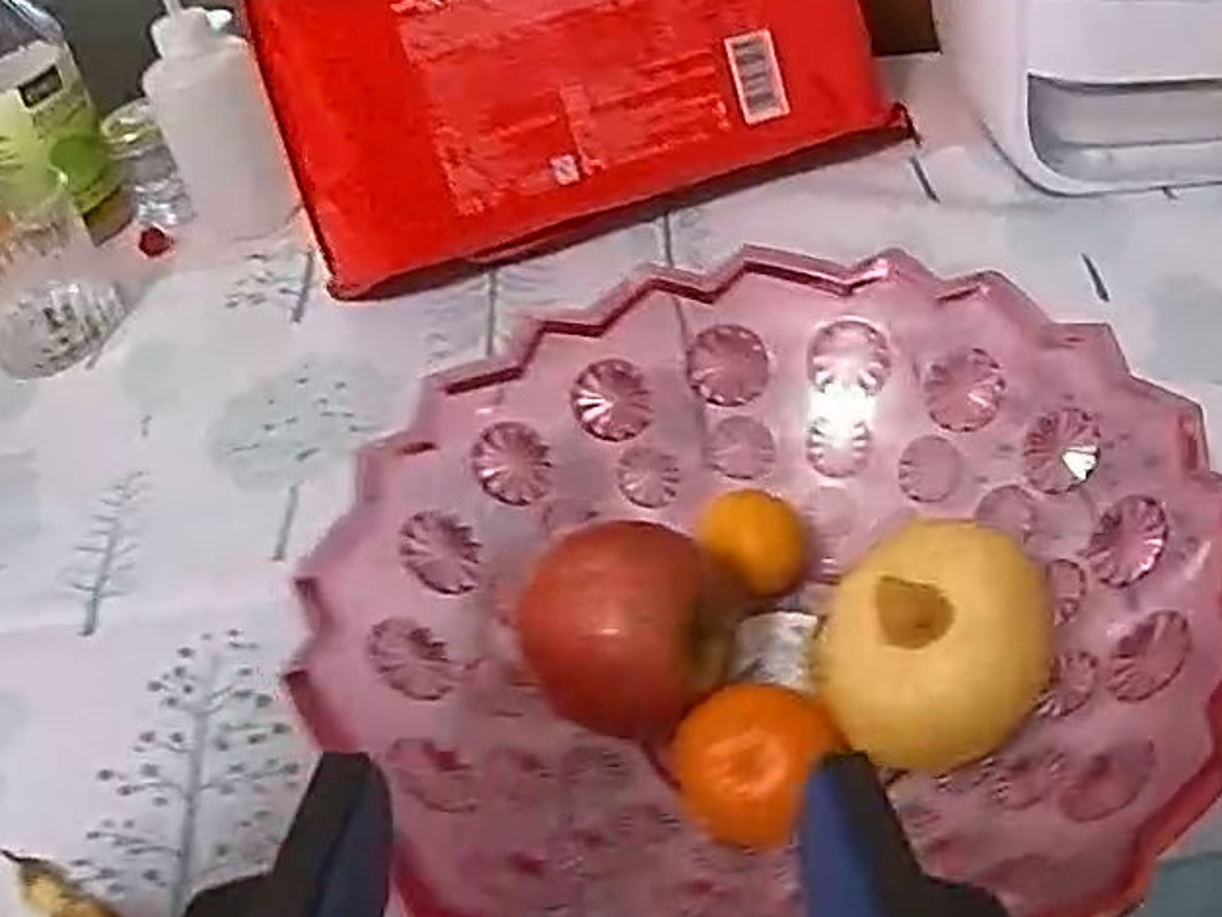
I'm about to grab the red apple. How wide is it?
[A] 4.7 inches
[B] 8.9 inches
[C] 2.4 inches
C
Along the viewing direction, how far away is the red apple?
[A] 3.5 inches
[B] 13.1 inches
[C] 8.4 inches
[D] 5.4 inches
B
